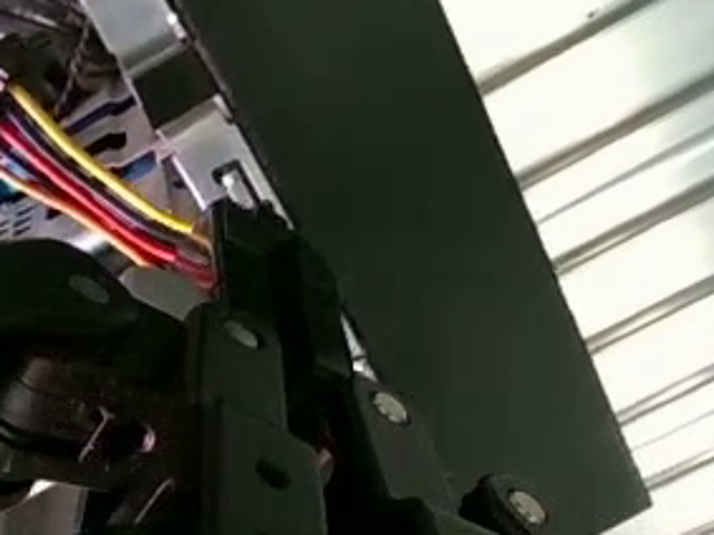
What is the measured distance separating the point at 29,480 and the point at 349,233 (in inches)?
3.13

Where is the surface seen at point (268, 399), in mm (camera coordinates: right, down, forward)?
(-10, 15, 110)

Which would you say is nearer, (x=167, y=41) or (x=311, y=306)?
(x=311, y=306)

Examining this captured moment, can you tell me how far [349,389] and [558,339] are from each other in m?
0.076

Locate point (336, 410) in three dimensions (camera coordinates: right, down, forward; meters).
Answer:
(-0.003, 0.018, 0.125)

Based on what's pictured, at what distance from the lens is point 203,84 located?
0.532 feet

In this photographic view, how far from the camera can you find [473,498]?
12.4 centimetres

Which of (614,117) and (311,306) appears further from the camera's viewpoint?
(614,117)

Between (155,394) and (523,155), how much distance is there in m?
0.284

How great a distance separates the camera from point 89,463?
10.9 cm

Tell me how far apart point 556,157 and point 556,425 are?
0.195 meters

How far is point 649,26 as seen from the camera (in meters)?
0.367

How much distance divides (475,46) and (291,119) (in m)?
0.205

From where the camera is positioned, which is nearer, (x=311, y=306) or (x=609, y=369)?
(x=311, y=306)

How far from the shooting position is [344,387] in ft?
0.418

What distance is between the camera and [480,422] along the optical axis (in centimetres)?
19.7

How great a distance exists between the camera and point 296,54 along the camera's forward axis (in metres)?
0.160

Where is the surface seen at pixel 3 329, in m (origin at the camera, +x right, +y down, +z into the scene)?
(-0.036, 0.006, 0.097)

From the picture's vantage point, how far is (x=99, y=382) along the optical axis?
0.356 feet

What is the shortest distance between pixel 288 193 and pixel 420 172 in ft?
0.073

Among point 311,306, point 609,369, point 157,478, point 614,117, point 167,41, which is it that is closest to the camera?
point 157,478

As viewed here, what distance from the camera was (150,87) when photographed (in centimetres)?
16.1

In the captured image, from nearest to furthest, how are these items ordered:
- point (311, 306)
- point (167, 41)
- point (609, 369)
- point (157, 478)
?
1. point (157, 478)
2. point (311, 306)
3. point (167, 41)
4. point (609, 369)
